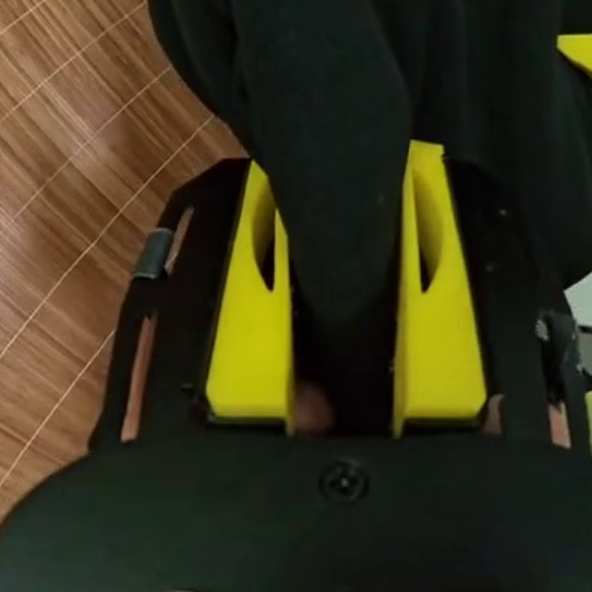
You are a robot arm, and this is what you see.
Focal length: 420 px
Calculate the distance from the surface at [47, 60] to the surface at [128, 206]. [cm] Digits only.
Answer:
15.3
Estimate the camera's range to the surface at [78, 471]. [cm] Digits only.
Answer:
6.0
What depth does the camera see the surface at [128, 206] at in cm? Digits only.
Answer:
37.9
